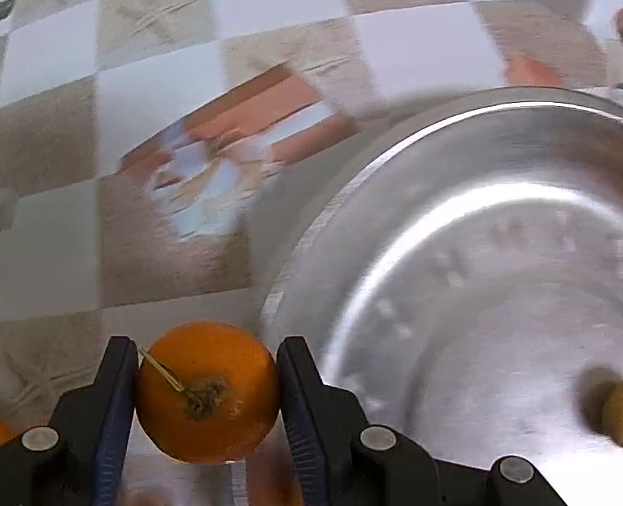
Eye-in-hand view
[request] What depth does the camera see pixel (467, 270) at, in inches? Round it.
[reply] 7 inches
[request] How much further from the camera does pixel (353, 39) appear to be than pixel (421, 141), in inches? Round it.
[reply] 2 inches
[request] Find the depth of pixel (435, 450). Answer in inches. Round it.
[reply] 6 inches
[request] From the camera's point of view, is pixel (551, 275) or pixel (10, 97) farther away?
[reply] Pixel (10, 97)
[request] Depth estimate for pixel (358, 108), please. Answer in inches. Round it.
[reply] 8 inches
